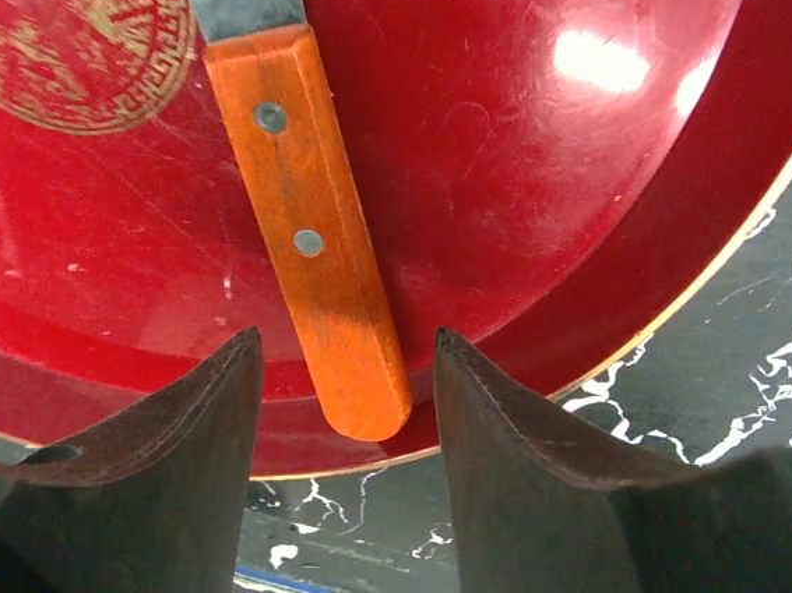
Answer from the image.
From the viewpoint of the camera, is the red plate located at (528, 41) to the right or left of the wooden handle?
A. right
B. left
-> A
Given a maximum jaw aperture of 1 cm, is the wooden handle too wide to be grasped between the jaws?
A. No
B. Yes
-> B
